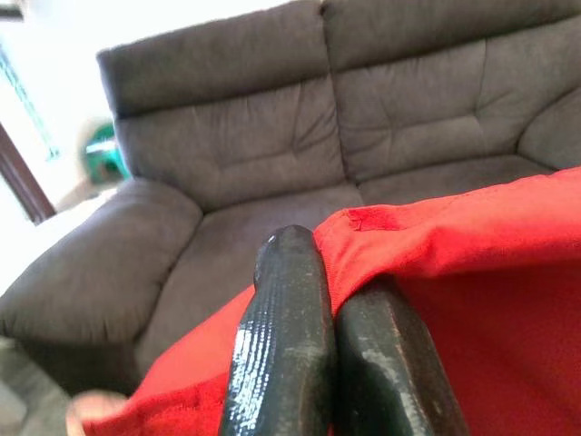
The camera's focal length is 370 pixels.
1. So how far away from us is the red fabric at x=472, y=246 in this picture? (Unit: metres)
About 0.065 m from the camera.
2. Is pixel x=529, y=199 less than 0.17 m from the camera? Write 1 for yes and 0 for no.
1
